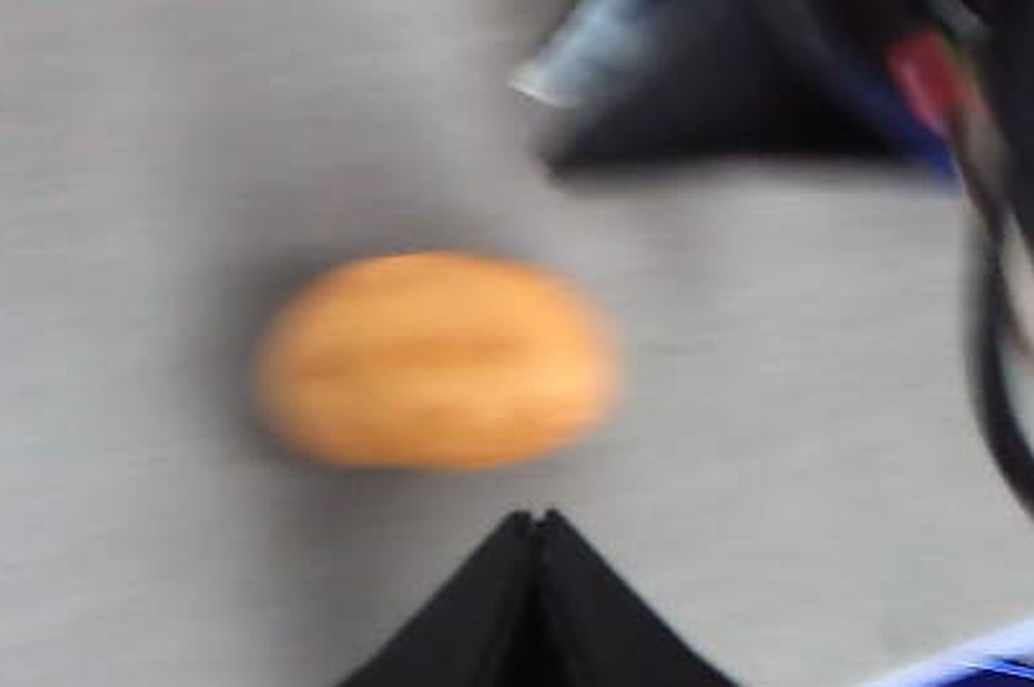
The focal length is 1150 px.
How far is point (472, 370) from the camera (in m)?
0.299
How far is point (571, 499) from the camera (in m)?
0.350
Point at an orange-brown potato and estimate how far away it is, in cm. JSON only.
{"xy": [426, 360], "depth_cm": 30.1}
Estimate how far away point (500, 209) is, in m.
0.379
